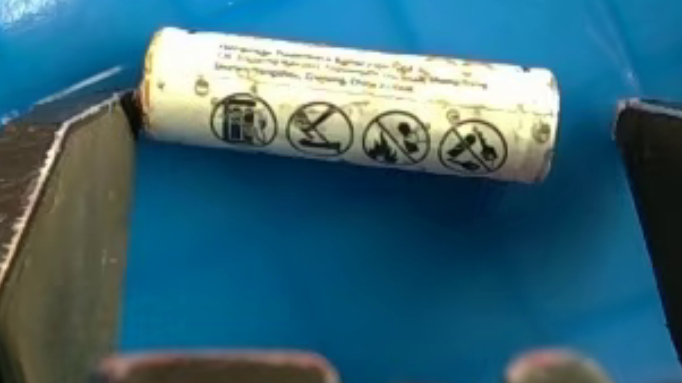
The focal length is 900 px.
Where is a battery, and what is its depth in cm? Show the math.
Location: (354, 112)
Edges: (142, 82), (556, 128)
Apparent size = sqrt((556 - 142)**2 + (128 - 82)**2) = 417 px
Actual size ~ 4.5 cm
Distance = focal length * actual size / apparent size = 900 * 4.5 / 417 = 9.7 cm
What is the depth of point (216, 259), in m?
0.11
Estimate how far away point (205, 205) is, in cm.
10.8
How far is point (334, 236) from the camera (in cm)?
10.7
